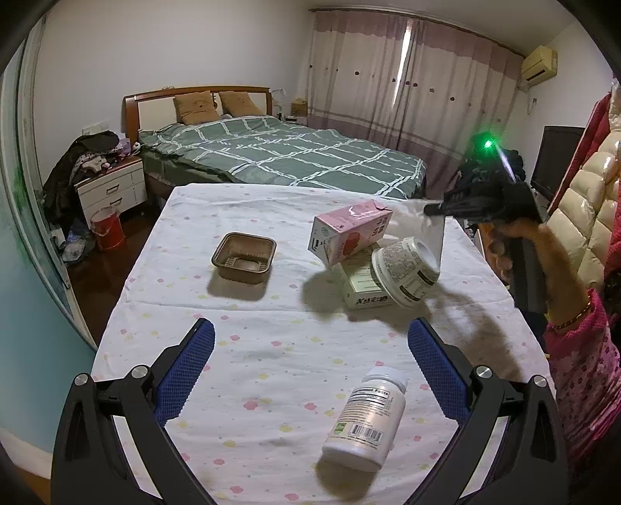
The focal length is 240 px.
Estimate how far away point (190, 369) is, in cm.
8.3
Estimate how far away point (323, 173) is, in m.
1.193
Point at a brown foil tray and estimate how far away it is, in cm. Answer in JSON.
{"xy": [245, 258], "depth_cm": 32.1}
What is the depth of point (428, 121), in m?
2.419
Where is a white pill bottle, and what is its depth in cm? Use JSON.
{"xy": [367, 418], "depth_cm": 13.6}
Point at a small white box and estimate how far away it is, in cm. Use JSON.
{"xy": [365, 289], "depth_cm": 26.5}
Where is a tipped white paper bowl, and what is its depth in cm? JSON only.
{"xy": [405, 268], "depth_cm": 25.7}
